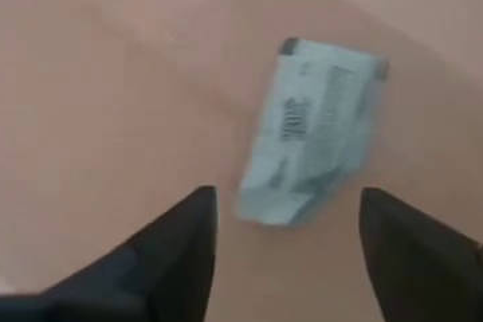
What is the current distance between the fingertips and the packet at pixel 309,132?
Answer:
Estimated at 35 millimetres.
